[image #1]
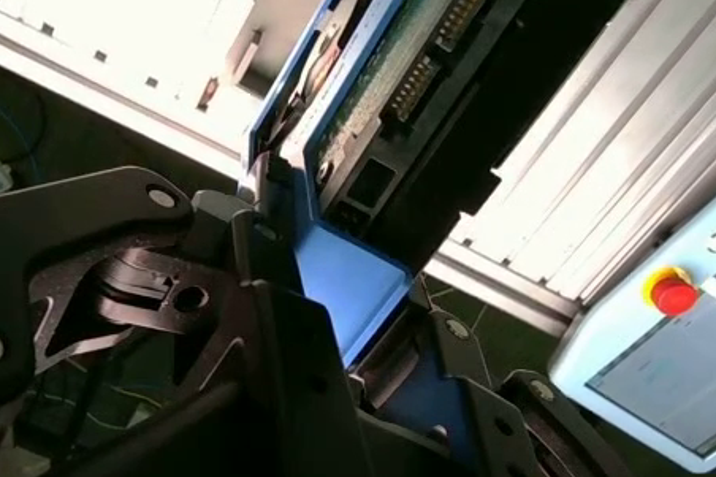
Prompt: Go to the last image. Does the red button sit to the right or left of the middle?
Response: right

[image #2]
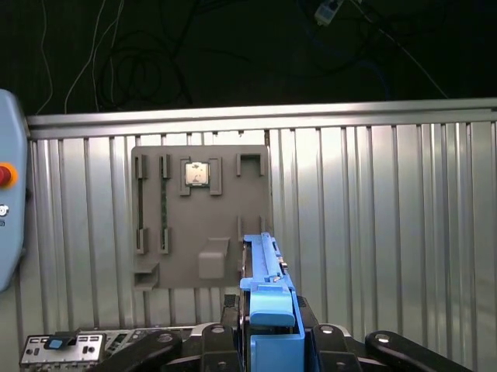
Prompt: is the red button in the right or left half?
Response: left

